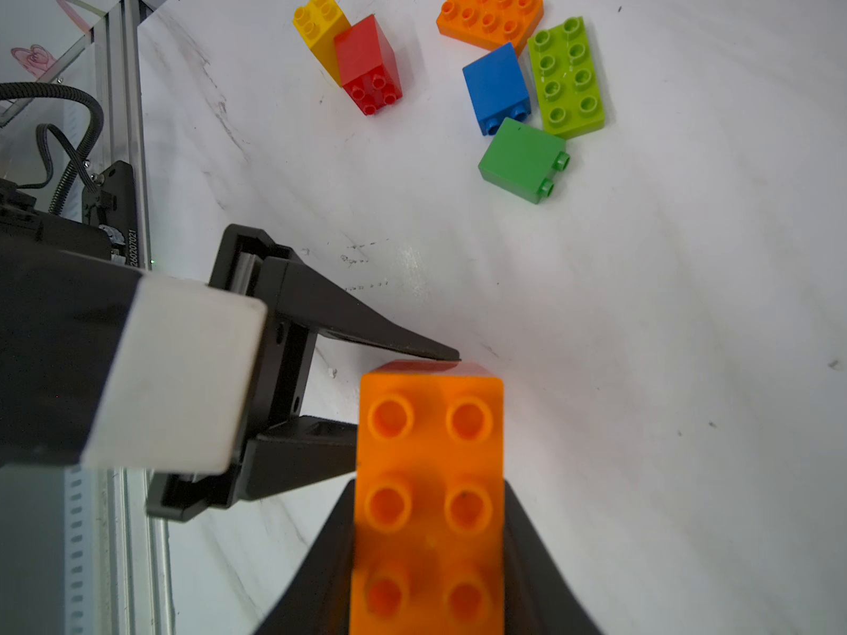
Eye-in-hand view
what's the forward distance to the blue brick located at column 498, row 93 from the fingertips along the gripper's pointing direction

Around 17.5 cm.

pointing at the blue brick located at column 498, row 93: required horizontal and vertical move

Right 4.1 cm, up 9.8 cm.

fingertips to the orange lego brick located at column 428, row 556 under 6 cm?

Yep.

